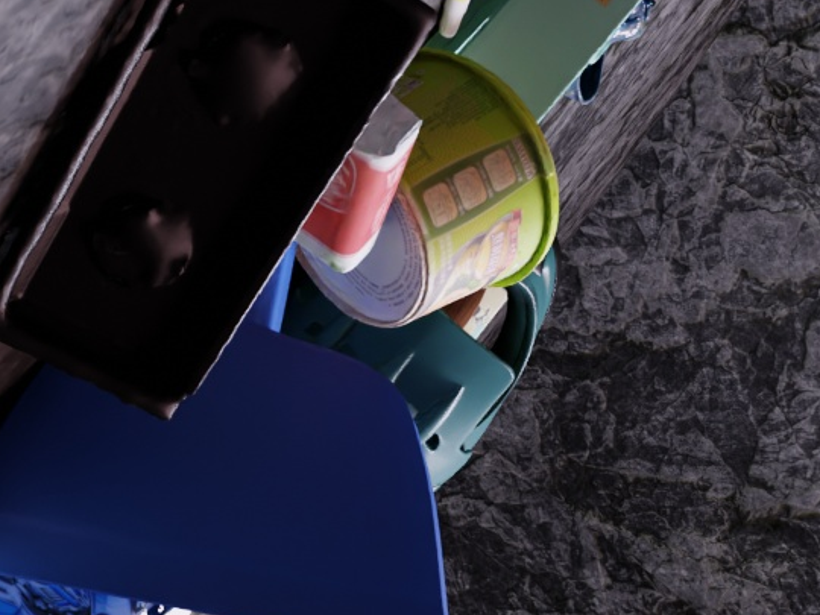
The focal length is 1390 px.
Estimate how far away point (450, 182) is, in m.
0.728
